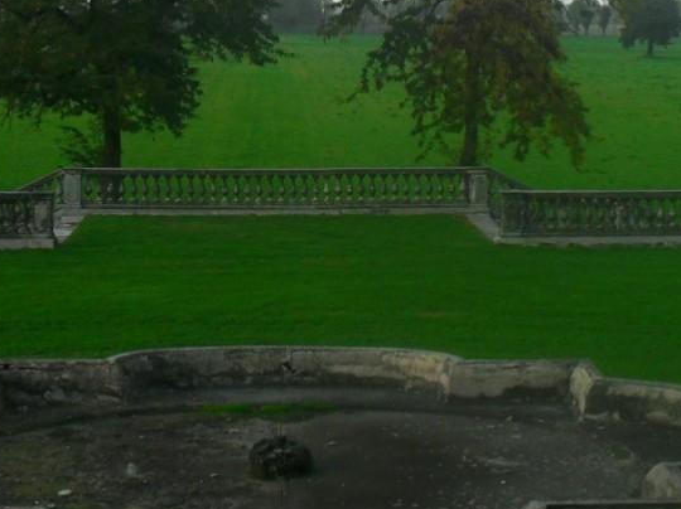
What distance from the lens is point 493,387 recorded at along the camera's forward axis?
17195 mm

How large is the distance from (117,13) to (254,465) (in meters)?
24.3

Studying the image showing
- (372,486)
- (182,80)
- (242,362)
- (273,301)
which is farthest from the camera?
(182,80)

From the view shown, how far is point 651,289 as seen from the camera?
23.8 m

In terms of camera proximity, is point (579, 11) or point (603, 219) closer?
point (603, 219)

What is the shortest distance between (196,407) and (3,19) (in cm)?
2183

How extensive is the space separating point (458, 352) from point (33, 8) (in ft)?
66.6

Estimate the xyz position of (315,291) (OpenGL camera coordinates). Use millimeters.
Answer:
(-410, -615, -23438)

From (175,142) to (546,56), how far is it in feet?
76.5

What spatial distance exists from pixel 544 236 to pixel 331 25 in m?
13.0

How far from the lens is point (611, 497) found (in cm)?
1393

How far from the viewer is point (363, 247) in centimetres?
2805

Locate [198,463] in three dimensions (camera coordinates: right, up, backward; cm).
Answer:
(-147, -216, -1468)

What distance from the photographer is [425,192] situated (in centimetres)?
3314

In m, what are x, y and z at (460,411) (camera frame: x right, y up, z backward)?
(1.42, -1.85, -16.83)

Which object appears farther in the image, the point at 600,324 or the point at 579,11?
the point at 579,11

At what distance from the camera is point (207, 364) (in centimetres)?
1775

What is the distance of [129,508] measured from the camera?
43.5 ft

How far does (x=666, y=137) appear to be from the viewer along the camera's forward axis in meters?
60.2

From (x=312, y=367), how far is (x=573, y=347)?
390 cm

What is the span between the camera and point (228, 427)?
1608 centimetres

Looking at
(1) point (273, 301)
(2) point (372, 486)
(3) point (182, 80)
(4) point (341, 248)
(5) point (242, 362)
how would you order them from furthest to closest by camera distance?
(3) point (182, 80) > (4) point (341, 248) > (1) point (273, 301) > (5) point (242, 362) > (2) point (372, 486)

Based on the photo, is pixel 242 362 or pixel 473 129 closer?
pixel 242 362
